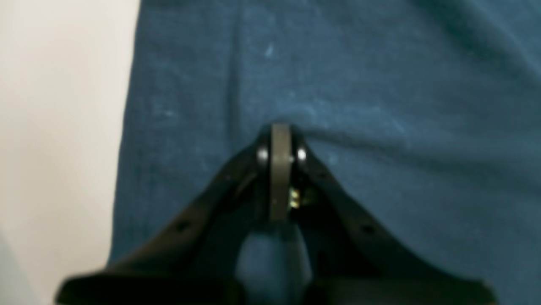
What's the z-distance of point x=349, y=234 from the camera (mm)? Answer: It's about 61 millimeters away.
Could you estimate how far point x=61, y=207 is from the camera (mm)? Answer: It's 108 millimeters away.
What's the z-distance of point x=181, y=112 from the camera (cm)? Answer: I'd say 12.0 centimeters.
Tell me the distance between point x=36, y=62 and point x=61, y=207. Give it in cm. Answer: Close to 6.9 centimeters.
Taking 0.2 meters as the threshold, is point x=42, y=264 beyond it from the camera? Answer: no
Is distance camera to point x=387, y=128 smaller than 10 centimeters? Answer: no
